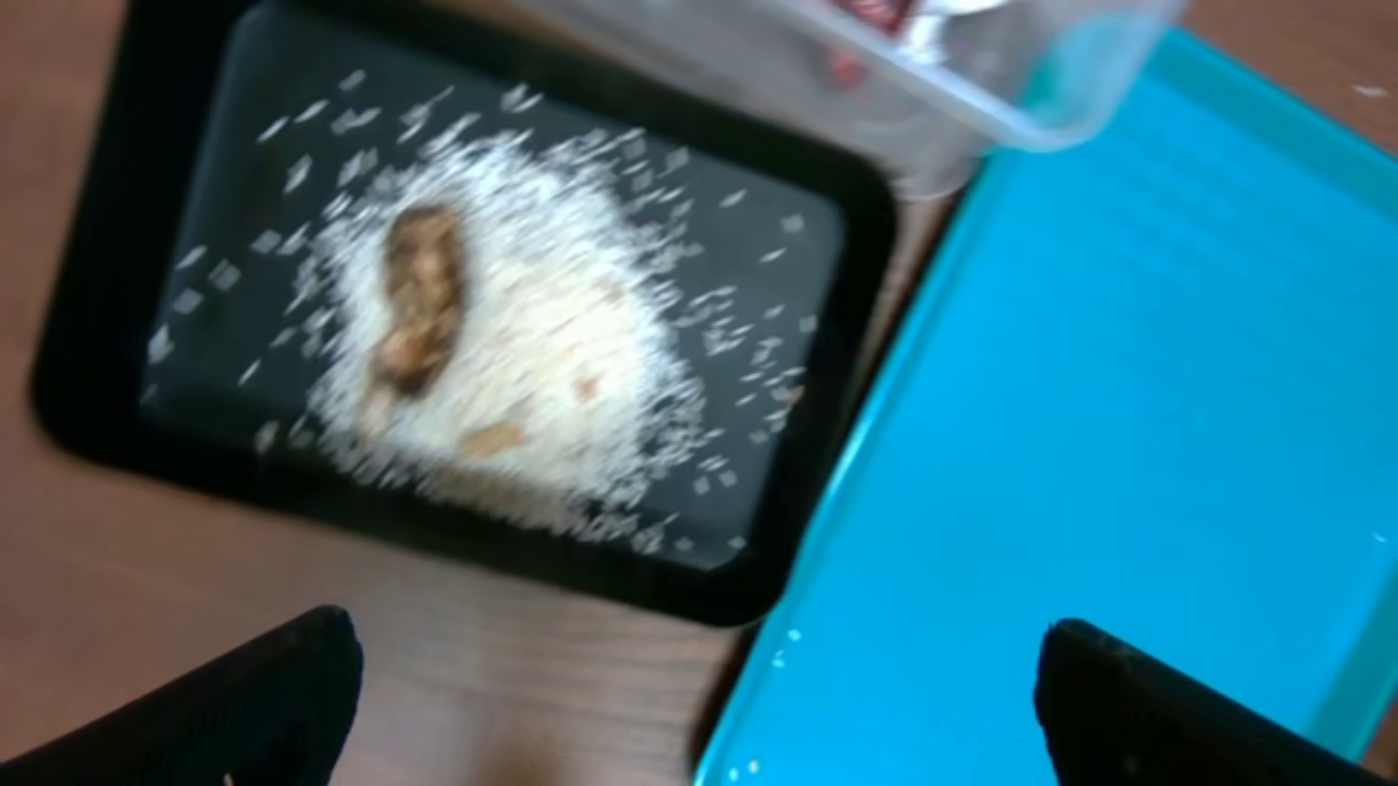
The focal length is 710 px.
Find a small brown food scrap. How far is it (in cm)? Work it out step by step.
Position in the image: (424, 260)
Edge pixels: (411, 393), (432, 207)
Apparent span = sqrt((432 - 411)**2 + (393 - 207)**2) = 187 px
True span ~ 7.0 cm
Distance from the camera = focal length * true span / apparent span = 710 * 7.0 / 187 = 26.6 cm
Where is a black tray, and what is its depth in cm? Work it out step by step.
Position in the image: (167, 193)
Edge pixels: (85, 187), (855, 392)
Apparent span = sqrt((855 - 85)**2 + (392 - 187)**2) = 797 px
True span ~ 27.2 cm
Distance from the camera = focal length * true span / apparent span = 710 * 27.2 / 797 = 24.2 cm
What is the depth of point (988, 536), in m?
0.321
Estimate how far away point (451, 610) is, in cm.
29.8
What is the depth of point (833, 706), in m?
0.321
